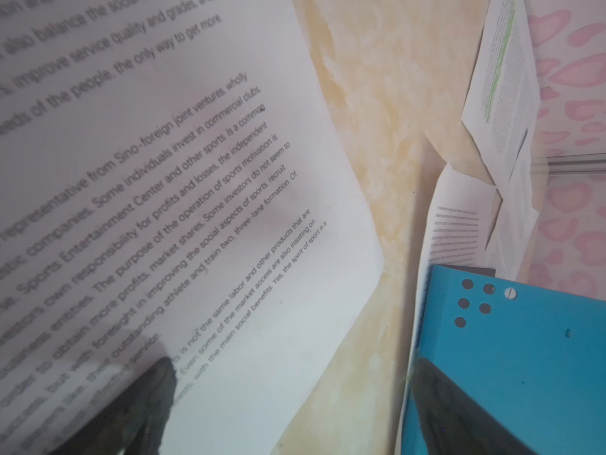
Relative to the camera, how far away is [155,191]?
0.279ft

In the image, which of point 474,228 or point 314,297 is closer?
point 314,297

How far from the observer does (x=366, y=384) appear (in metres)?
0.187

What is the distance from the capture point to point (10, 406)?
0.066 metres

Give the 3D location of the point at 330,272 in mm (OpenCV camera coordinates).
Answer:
(15, 25, 149)

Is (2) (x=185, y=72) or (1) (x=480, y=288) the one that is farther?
(1) (x=480, y=288)

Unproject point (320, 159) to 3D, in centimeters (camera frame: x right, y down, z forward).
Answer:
(0.9, -3.4, 13.4)

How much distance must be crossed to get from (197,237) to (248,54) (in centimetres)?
7.2

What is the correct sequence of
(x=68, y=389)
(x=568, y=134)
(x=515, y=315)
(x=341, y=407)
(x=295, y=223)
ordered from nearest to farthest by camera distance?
1. (x=68, y=389)
2. (x=295, y=223)
3. (x=341, y=407)
4. (x=515, y=315)
5. (x=568, y=134)

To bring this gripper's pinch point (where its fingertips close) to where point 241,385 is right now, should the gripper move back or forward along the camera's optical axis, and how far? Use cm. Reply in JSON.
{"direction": "forward", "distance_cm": 2.2}

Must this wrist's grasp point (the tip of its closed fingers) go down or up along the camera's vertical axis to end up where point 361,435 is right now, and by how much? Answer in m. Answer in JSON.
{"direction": "down", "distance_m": 0.094}

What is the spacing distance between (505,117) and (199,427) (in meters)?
0.446

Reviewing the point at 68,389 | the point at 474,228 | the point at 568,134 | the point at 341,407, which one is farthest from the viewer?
the point at 568,134

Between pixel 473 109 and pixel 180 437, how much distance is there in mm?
334

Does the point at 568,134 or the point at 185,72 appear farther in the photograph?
the point at 568,134

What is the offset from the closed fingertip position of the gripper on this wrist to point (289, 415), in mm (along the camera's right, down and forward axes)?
(-2, 45, 45)

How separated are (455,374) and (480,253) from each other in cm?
18.4

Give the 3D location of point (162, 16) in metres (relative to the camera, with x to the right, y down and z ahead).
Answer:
(-0.046, -0.064, 0.081)

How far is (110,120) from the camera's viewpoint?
7.5 cm

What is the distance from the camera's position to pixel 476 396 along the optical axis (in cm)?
20.3

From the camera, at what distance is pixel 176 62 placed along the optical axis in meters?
0.085

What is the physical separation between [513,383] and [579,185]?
67.5 centimetres

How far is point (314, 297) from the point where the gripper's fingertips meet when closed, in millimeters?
51

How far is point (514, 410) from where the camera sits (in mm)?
193

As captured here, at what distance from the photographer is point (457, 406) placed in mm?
71

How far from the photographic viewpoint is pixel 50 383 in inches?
2.80
